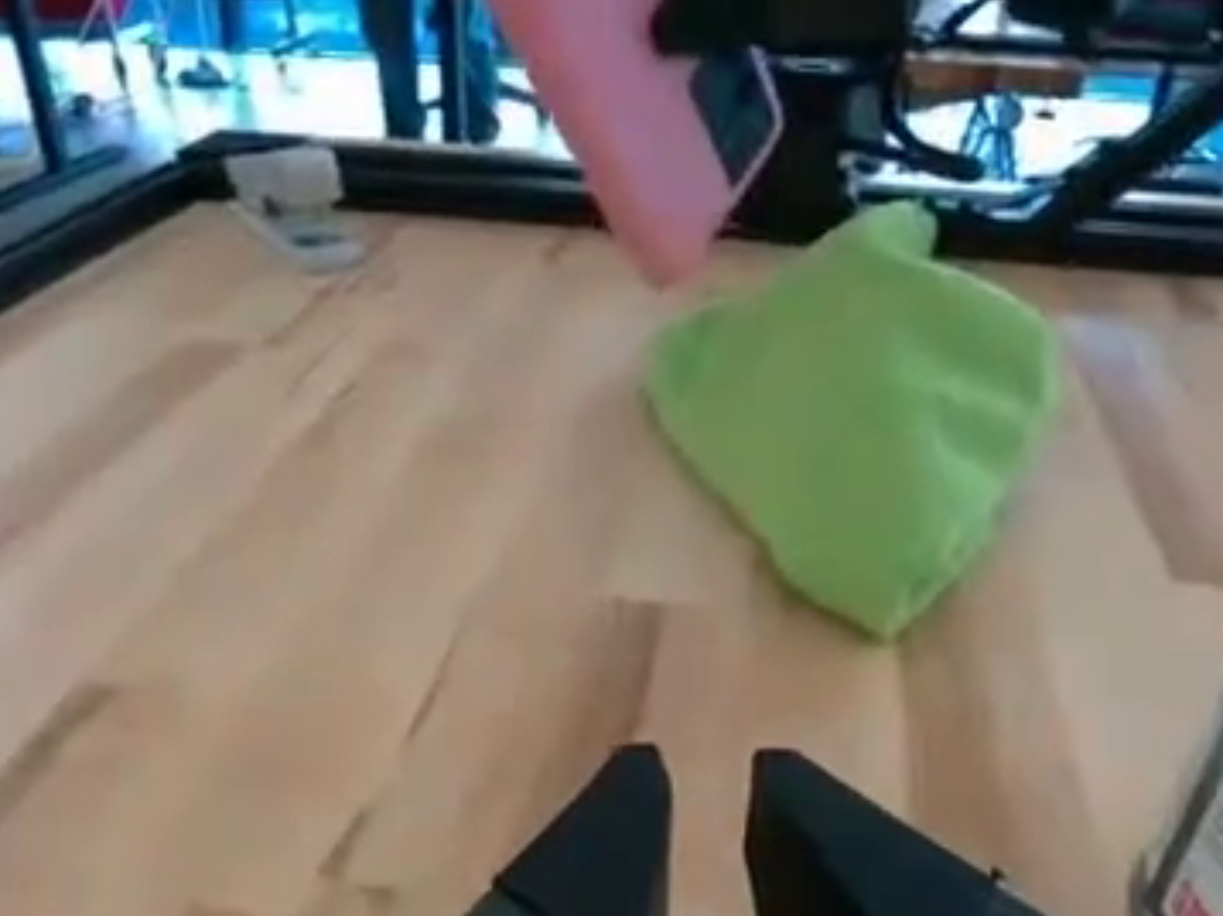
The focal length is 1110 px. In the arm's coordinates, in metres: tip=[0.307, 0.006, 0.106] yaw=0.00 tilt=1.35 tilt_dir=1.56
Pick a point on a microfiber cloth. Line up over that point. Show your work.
Microfiber cloth: at (848, 387)
Where the gripper would land: below the picture
Offset right in the picture: about 0.066 m
Offset up in the picture: about 0.255 m
Picture right, in the arm's axes = (cos(yaw), sin(yaw)) = (cos(0.00), sin(0.00)) = (1.000, 0.000)
Picture up, in the arm's axes = (-sin(yaw), cos(yaw)) = (0.000, 1.000)
Move = offset right * picture right + offset up * picture up = 0.066 * (1.000, 0.000) + 0.255 * (0.000, 1.000) = (0.066, 0.255) m
Goal = tip + move = (0.307, 0.006) + (0.066, 0.255) = (0.373, 0.261) m
Distance to move = sqrt(0.066^2 + 0.255^2) = 0.263 m
Lined up to begin with (within 0.02 m)? 0.263 >= 0.02, so no
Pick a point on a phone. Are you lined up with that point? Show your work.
Phone: at (671, 121)
Where the gripper would land: below the picture
Offset right in the picture: about 0.004 m
Offset up in the picture: about 0.242 m
Picture right, in the arm's axes = (cos(yaw), sin(yaw)) = (cos(0.00), sin(0.00)) = (1.000, 0.000)
Picture up, in the arm's axes = (-sin(yaw), cos(yaw)) = (0.000, 1.000)
Move = offset right * picture right + offset up * picture up = 0.004 * (1.000, 0.000) + 0.242 * (0.000, 1.000) = (0.004, 0.242) m
Goal = tip + move = (0.307, 0.006) + (0.004, 0.242) = (0.311, 0.248) m
Distance to move = sqrt(0.004^2 + 0.242^2) = 0.242 m
Lined up (within 0.02 m)? 0.242 >= 0.02, so no
